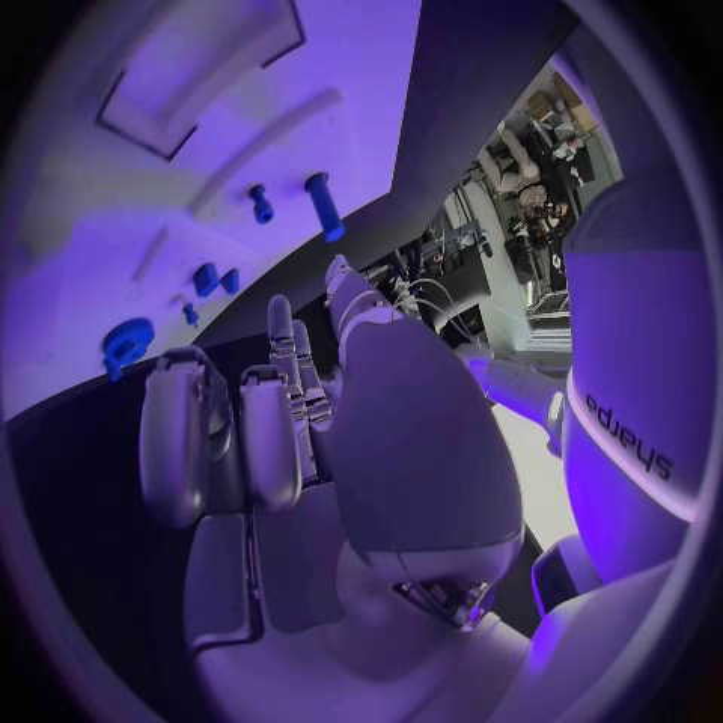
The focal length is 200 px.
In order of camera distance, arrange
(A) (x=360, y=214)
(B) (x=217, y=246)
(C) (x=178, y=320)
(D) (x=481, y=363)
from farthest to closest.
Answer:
(D) (x=481, y=363) → (A) (x=360, y=214) → (C) (x=178, y=320) → (B) (x=217, y=246)

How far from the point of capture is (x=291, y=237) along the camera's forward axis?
20.6 centimetres

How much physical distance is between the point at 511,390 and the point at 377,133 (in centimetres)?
47.2

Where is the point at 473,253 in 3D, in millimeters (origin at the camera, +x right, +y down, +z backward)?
(855, -623, -1253)

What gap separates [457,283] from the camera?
130.6 centimetres

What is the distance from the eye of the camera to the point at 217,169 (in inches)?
3.22

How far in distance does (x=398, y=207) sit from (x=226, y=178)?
0.953 feet

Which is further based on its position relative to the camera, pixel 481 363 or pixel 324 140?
pixel 481 363

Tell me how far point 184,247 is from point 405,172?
0.814 ft

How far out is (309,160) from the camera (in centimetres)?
11.3

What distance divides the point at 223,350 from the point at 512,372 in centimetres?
73.4

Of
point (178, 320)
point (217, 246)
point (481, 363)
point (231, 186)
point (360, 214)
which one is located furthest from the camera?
point (481, 363)

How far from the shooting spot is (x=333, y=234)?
13.8cm

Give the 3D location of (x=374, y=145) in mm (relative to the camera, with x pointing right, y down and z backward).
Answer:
(15, -144, -133)

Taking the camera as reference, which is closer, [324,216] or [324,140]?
[324,140]

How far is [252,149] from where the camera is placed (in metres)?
0.083

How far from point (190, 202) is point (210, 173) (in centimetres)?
2.1

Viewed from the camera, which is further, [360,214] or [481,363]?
[481,363]

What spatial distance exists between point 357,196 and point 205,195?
162mm

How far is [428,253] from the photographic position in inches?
49.79

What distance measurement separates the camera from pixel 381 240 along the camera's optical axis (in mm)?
436

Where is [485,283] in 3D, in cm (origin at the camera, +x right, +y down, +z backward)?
(93.6, -44.4, -125.1)

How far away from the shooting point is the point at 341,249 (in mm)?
359
